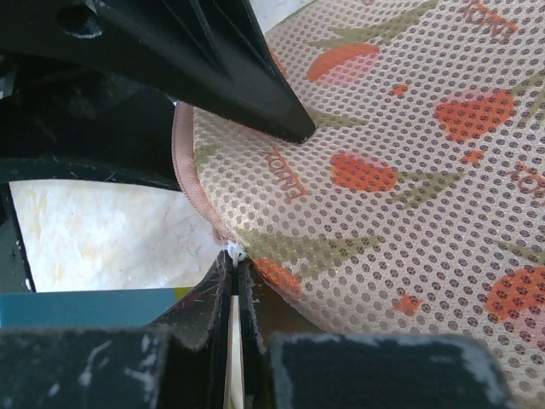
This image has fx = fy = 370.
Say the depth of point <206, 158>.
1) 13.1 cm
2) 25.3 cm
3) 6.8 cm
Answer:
1
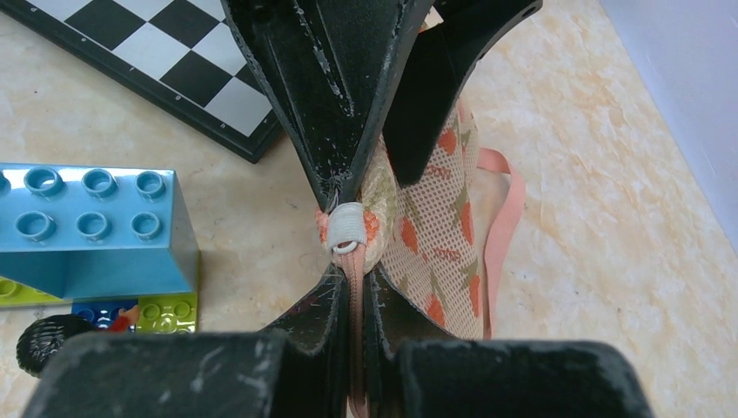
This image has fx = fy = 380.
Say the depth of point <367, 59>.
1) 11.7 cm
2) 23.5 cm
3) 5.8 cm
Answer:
1
